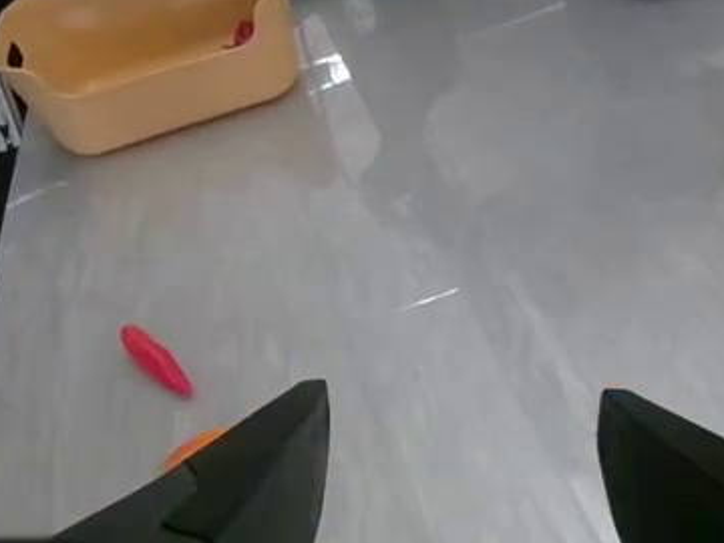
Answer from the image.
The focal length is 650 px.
Check which of pixel (43, 377) and pixel (39, 161) is farther from the camera.
Pixel (39, 161).
Which has the larger depth value, pixel (222, 238) or pixel (155, 45)?
Pixel (155, 45).
What's the camera depth reading for pixel (682, 531)? Spell it out.
Eight centimetres.
What's the z-distance of pixel (453, 188) from the camera? Spell it out.
Thirty-nine centimetres.
how far away is pixel (145, 157) from the camera in this shot
Spell it out.
Forty-eight centimetres.
